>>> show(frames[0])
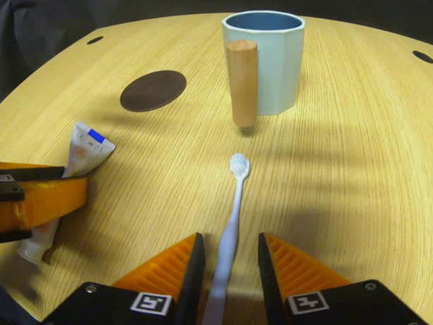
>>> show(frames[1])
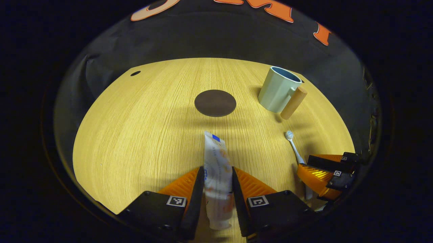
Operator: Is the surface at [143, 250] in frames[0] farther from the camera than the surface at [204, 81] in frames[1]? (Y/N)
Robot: N
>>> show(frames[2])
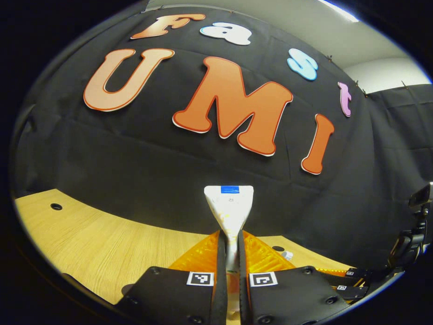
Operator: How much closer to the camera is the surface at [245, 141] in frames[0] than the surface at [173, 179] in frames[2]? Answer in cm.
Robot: 24.1 centimetres
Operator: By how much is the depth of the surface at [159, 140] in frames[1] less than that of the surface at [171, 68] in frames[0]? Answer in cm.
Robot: 16.6 centimetres
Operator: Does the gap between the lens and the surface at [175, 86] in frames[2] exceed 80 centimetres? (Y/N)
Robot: N
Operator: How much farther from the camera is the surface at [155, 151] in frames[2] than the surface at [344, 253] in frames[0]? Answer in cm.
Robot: 29.2 centimetres
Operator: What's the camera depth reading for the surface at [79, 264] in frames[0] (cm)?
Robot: Approx. 15.8 centimetres
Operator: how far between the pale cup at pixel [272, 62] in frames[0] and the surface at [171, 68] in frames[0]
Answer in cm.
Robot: Approx. 20.3 centimetres
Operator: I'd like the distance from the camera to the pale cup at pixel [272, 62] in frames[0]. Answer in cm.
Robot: Approx. 17.7 centimetres
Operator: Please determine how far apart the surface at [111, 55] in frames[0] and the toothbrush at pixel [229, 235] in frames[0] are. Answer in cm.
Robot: Approx. 48.4 centimetres
